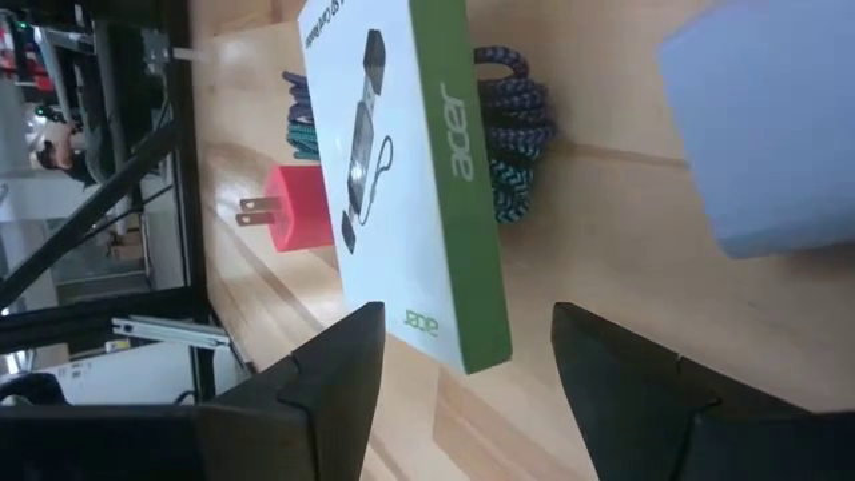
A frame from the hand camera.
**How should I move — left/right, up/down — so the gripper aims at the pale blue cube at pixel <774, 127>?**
3.8 centimetres right, 5.0 centimetres up.

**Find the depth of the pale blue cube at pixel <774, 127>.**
6.0 centimetres.

